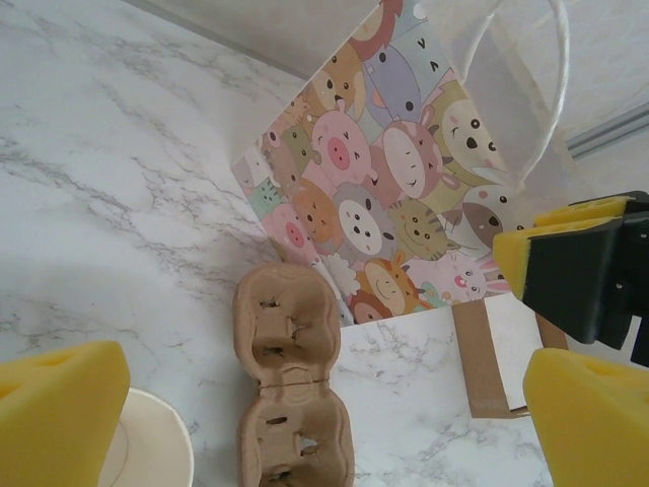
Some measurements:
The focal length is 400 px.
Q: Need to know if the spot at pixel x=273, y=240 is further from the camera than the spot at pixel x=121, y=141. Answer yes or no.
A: Yes
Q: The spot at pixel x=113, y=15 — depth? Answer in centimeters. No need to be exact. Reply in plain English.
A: 41cm from the camera.
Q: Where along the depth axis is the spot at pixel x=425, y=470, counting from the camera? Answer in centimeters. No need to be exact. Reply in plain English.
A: I'd say 47cm.
